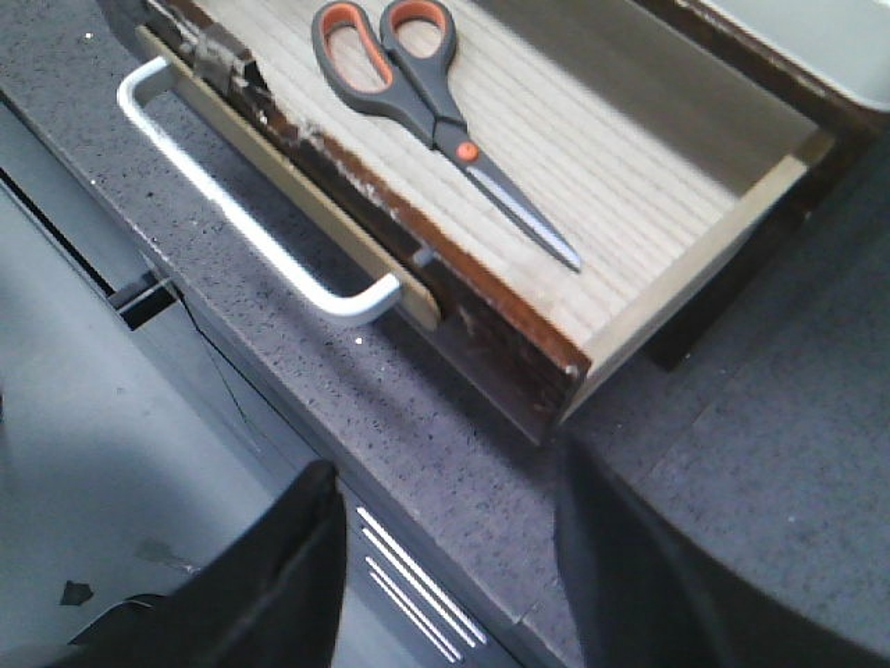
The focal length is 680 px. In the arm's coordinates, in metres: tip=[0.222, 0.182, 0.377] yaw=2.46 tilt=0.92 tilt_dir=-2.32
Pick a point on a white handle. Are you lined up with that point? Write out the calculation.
White handle: at (153, 80)
Going straight down, the gripper lands at: (417, 666)
Error right in the image ≈ -0.127 m
Error up in the image ≈ 0.228 m
Image right, in the arm's axes = (cos(yaw), sin(yaw)) = (cos(2.46), sin(2.46)) = (-0.777, 0.630)
Image up, in the arm's axes = (-sin(yaw), cos(yaw)) = (-0.630, -0.777)
Move = error right × image right + error up × image up = -0.127 × (-0.777, 0.630) + 0.228 × (-0.630, -0.777) = (-0.045, -0.257) m
Goal = tip + move = (0.222, 0.182) + (-0.045, -0.257) = (0.177, -0.075) m
Length of the move = √((-0.045)² + (-0.257)²) = 0.261 m
Lined up (within 0.02 m)? 0.261 ≥ 0.02, so no
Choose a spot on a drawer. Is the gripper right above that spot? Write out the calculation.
Drawer: at (654, 152)
Going straight down, the gripper lands at: (417, 666)
Error right in the image ≈ 0.113 m
Error up in the image ≈ 0.215 m
Image right, in the arm's axes = (cos(yaw), sin(yaw)) = (cos(2.46), sin(2.46)) = (-0.777, 0.630)
Image up, in the arm's axes = (-sin(yaw), cos(yaw)) = (-0.630, -0.777)
Move = error right × image right + error up × image up = 0.113 × (-0.777, 0.630) + 0.215 × (-0.630, -0.777) = (-0.223, -0.096) m
Goal = tip + move = (0.222, 0.182) + (-0.223, -0.096) = (-0.001, 0.086) m
Length of the move = √((-0.223)² + (-0.096)²) = 0.243 m
Lined up (within 0.02 m)? 0.243 ≥ 0.02, so no
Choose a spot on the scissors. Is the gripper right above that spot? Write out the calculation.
Scissors: at (415, 98)
Going straight down, the gripper lands at: (417, 666)
Error right in the image ≈ -0.006 m
Error up in the image ≈ 0.241 m
Image right, in the arm's axes = (cos(yaw), sin(yaw)) = (cos(2.46), sin(2.46)) = (-0.777, 0.630)
Image up, in the arm's axes = (-sin(yaw), cos(yaw)) = (-0.630, -0.777)
Move = error right × image right + error up × image up = -0.006 × (-0.777, 0.630) + 0.241 × (-0.630, -0.777) = (-0.147, -0.191) m
Goal = tip + move = (0.222, 0.182) + (-0.147, -0.191) = (0.075, -0.009) m
Length of the move = √((-0.147)² + (-0.191)²) = 0.241 m
Lined up (within 0.02 m)? 0.241 ≥ 0.02, so no
